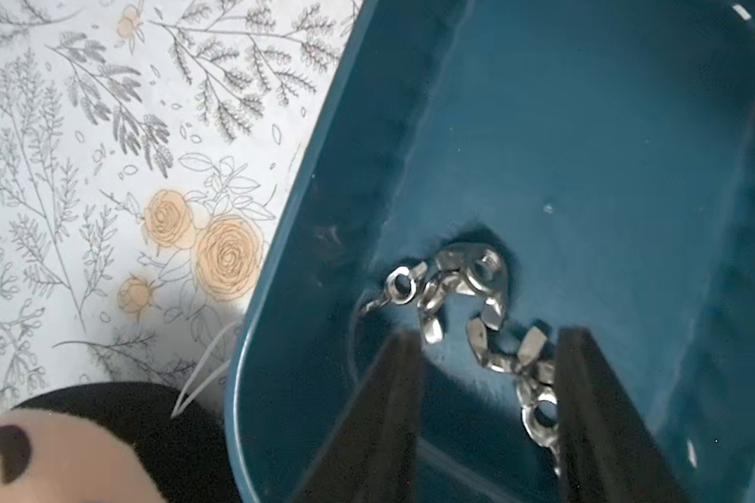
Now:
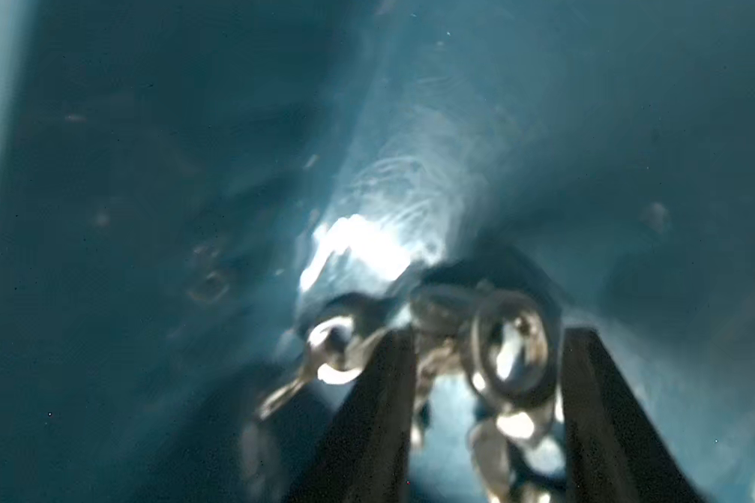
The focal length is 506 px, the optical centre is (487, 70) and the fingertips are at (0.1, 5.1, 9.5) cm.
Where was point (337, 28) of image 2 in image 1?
[405, 123]
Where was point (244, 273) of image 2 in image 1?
[353, 242]
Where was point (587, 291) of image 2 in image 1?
[519, 246]
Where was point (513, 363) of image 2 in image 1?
[490, 272]
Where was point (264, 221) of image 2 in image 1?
[367, 214]
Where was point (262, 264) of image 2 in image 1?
[363, 239]
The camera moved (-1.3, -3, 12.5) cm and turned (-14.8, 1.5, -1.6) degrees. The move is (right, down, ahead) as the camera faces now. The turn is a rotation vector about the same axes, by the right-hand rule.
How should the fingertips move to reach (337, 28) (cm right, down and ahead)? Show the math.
In image 1: (405, 123)
Lens distortion: small
Without the rotation = (405, 123) rotated by (14.8, -1.5, 1.6) degrees = (391, -11)
Disparity in x = 391 − 337 = 54 px
Pixels from centre = 391 − 487 = -96 px
Depth = (focal length × move right − pixels from centre × move ahead) ÷ disparity = (506 × (-1.3) − (-96) × 12.5) ÷ 54 = (-657.8 − (-1200)) ÷ 54 = 542.2 ÷ 54 = 10.0 cm
Right of the camera = (x − centre x) × depth ÷ focal length = (337 − 487) × 10.0 ÷ 506 = -3.0 cm
Down from the camera = (y − centre y) × depth ÷ focal length = (28 − 70) × 10.0 ÷ 506 = -0.8 cm
From the fingertips = (right, down, depth) − fingertips = (-3.0, -0.8, 10.0) − (0.1, 5.1, 9.5) = (-3.1, -5.9, 0.5) cm
Between the fingers? no
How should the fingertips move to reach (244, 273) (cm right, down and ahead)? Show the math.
In image 1: (353, 242)
Lens distortion: small
Without the rotation = (353, 242) rotated by (14.8, -1.5, 1.6) degrees = (343, 102)
Disparity in y = 102 − 273 = -171 px
Pixels from centre = 102 − 70 = 32 px
Depth = (focal length × move down − pixels from centre × move ahead) ÷ disparity = (506 × (-3) − 32 × 12.5) ÷ (-171) = (-1518 − 400) ÷ (-171) = -1918 ÷ (-171) = 11.2 cm
Right of the camera ≈ -5.4 cm
Down from the camera ≈ 4.2 cm
From the fingertips = (right, down, depth) − fingertips = (-5.4, 4.2, 11.2) − (0.1, 5.1, 9.5) = (-5.5, -0.9, 1.7) cm
Between the fingers? no
